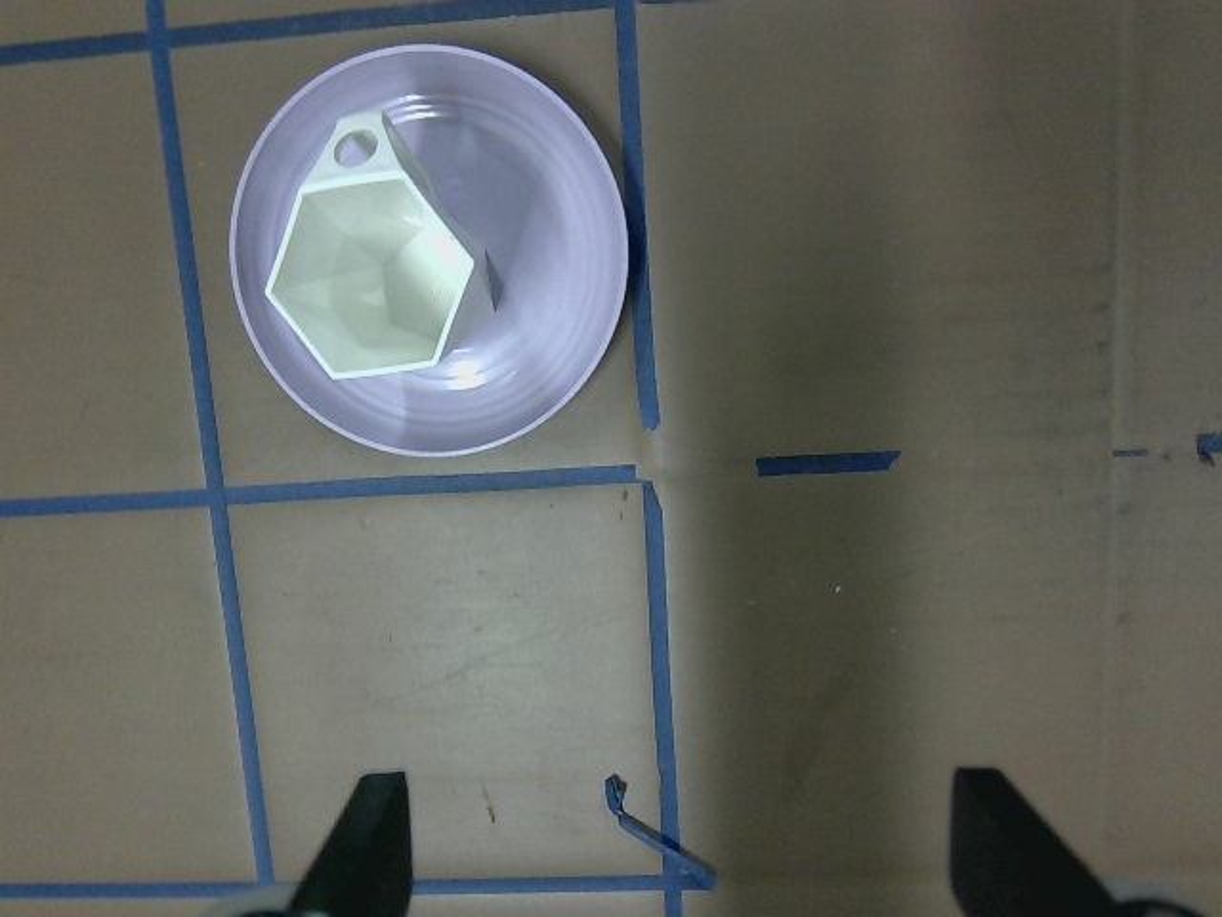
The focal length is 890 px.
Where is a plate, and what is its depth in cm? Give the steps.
Position in the image: (520, 172)
Edges: (428, 46), (428, 455)
Size in pixels = 455 - 46 = 409 px
Real size ≈ 19.8 cm
Depth = focal length * real size / size in pixels = 890 * 19.8 / 409 = 43.1 cm
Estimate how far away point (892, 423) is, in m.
0.452
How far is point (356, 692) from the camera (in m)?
0.496
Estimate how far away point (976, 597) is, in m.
0.463
